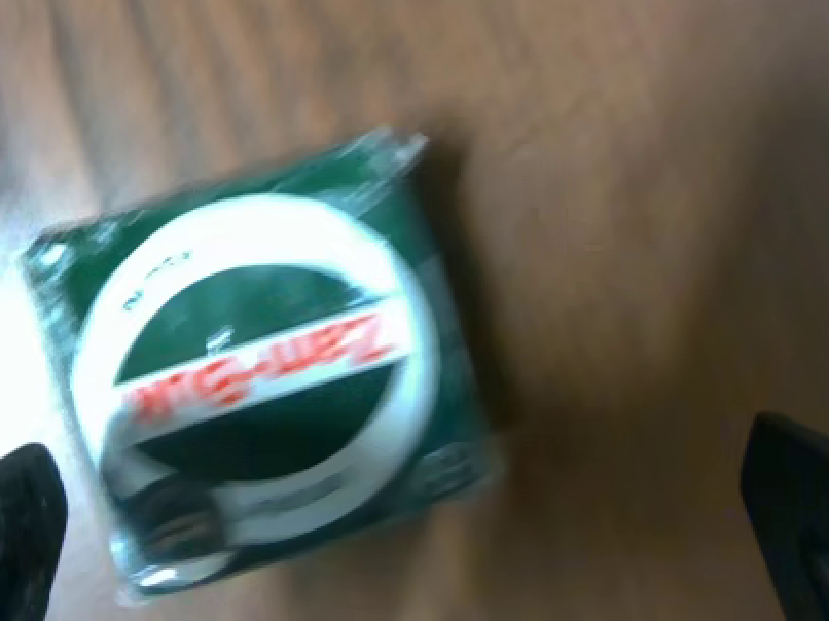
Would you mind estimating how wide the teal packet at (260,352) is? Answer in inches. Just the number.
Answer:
2.6
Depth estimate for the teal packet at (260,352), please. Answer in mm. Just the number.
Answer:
110
